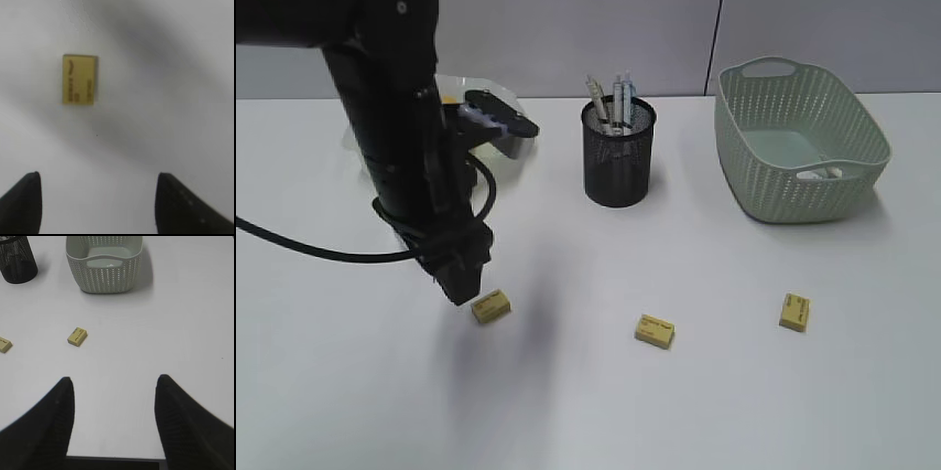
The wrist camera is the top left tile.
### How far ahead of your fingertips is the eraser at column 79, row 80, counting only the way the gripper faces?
Ignoring sideways offset, the eraser at column 79, row 80 is ahead of the fingertips along the tool axis by 75 mm.

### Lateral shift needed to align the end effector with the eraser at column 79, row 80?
The lateral move that lines the hand up with the eraser at column 79, row 80 is 11 mm to the left.

